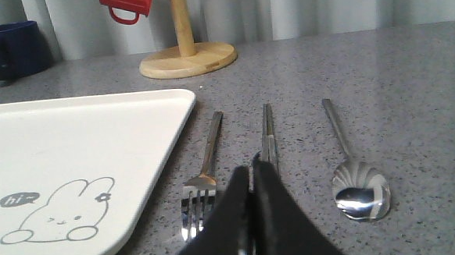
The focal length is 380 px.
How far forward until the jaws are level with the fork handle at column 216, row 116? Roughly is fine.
27 cm
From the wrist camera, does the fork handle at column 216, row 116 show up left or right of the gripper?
left
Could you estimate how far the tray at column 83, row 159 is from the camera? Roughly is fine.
35 cm
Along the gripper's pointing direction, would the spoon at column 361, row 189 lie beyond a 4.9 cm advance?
yes
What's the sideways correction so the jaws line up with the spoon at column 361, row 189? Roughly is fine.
right: 7 cm
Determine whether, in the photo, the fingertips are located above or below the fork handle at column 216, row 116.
below
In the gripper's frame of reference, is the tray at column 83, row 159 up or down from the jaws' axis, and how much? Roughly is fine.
down: 11 cm
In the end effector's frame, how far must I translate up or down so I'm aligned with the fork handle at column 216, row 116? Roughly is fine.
down: 10 cm
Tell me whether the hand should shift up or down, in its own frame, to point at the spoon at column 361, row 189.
down
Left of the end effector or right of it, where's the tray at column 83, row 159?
left
